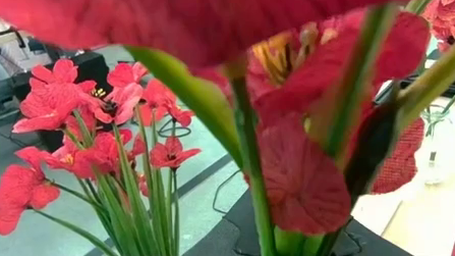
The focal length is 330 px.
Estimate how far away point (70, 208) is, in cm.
188.2
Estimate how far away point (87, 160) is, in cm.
17.5
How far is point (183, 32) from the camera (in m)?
0.044
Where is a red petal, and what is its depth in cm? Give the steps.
Position in the image: (309, 200)
Endpoints: (266, 183), (337, 168)
Span in pixels = √((337 − 266)² + (183 − 168)²) = 73 px
Physical span ≈ 1.4 cm
Distance = focal length × physical span ÷ span in pixels = 330 × 1.4 ÷ 73 = 6.3 cm
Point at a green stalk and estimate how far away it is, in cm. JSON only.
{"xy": [434, 82], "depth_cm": 6.5}
